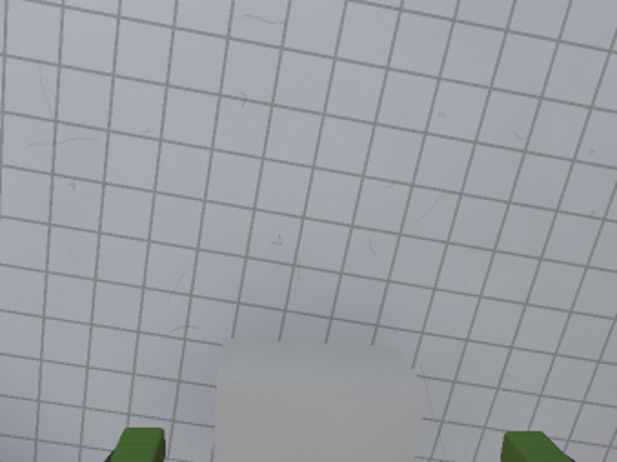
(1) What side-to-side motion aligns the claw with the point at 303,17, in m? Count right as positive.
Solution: -0.004
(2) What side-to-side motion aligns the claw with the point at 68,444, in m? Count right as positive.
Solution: -0.082
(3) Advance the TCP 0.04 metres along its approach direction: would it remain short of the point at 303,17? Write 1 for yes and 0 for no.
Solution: 1
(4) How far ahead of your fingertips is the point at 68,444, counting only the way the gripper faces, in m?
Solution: 0.058
